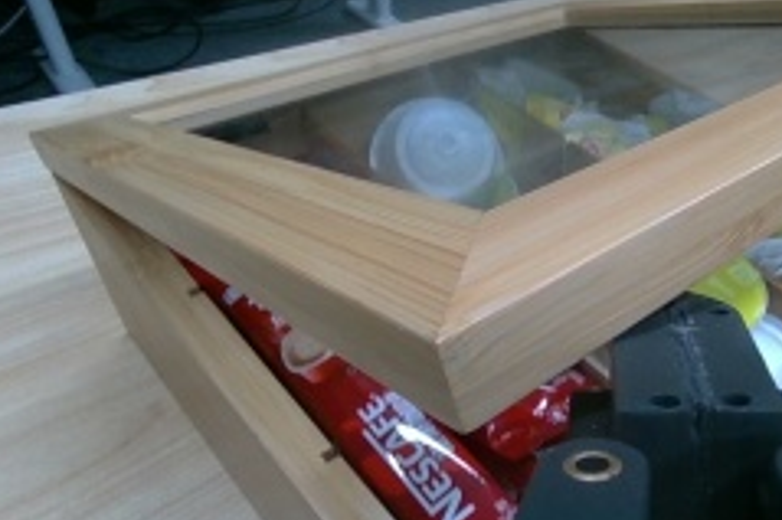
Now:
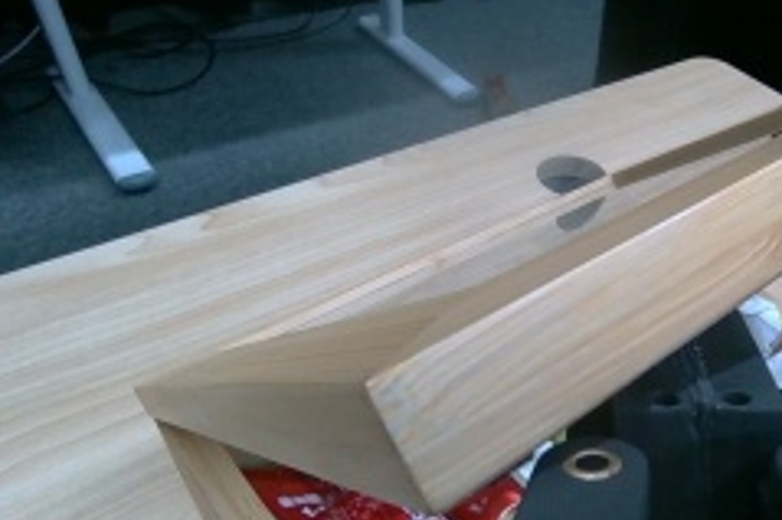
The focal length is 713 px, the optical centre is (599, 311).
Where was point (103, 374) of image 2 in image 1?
[30, 204]
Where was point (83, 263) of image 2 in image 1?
[18, 114]
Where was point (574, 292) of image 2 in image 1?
moved
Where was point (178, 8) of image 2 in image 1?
out of view
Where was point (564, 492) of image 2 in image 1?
on the gripper
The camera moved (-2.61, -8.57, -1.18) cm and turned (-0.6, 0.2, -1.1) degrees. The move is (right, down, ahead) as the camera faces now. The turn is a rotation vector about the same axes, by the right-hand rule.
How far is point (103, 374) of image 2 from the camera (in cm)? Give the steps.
Same point in image 1: (30, 204)
Lens distortion: small
Without the rotation = (30, 204) rotated by (0.6, -0.2, 1.1) degrees = (27, 185)
Disparity in y = 185 − 374 = -189 px
Pixels from centre = 185 − 311 = -126 px
Depth = (focal length × move down − pixels from centre × move ahead) ÷ disparity = (713 × (-8.57) − (-126) × (-1.18)) ÷ (-189) = (-6110.41 − 148.68) ÷ (-189) = -6259.09 ÷ (-189) = 33.1 cm
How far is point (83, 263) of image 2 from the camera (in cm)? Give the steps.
Same point in image 1: (18, 114)
Lens distortion: small
Without the rotation = (18, 114) rotated by (0.6, -0.2, 1.1) degrees = (16, 94)
Disparity in y = 94 − 263 = -169 px
Pixels from centre = 94 − 311 = -217 px
Depth = (focal length × move down − pixels from centre × move ahead) ÷ disparity = (713 × (-8.57) − (-217) × (-1.18)) ÷ (-169) = (-6110.41 − 256.06) ÷ (-169) = -6366.47 ÷ (-169) = 37.7 cm
